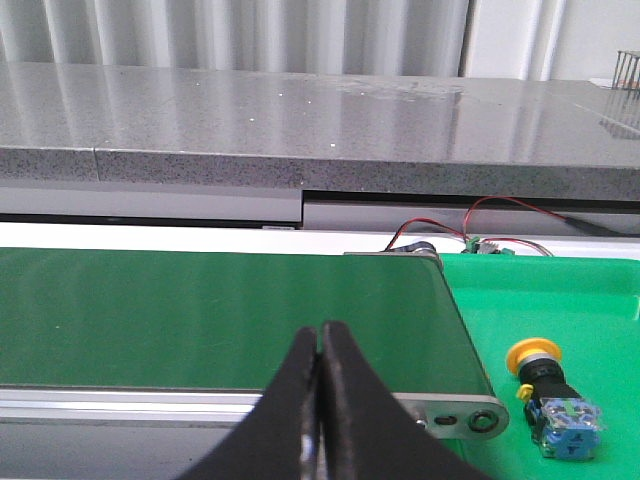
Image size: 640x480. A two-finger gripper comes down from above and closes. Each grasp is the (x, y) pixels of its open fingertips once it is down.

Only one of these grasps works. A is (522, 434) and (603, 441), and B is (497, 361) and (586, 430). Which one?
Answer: A

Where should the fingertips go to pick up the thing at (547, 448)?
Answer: [[484, 387], [593, 399]]

